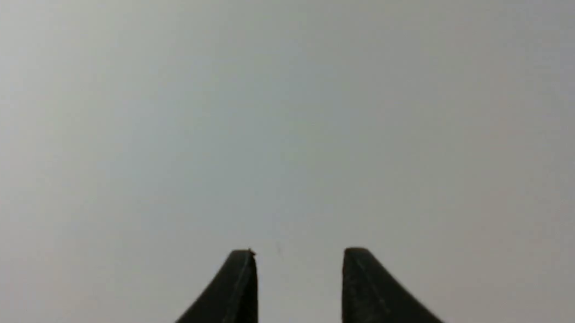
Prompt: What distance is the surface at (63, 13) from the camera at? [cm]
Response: I'd say 37.2 cm.

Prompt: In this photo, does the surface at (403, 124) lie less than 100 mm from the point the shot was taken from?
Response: No.

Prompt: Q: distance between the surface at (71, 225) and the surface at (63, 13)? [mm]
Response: Best guess: 159 mm.

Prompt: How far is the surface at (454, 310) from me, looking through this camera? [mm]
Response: Its depth is about 320 mm.

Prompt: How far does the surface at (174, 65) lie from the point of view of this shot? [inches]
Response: Somewhere near 14.0 in.

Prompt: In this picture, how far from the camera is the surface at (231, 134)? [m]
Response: Its depth is about 0.347 m.

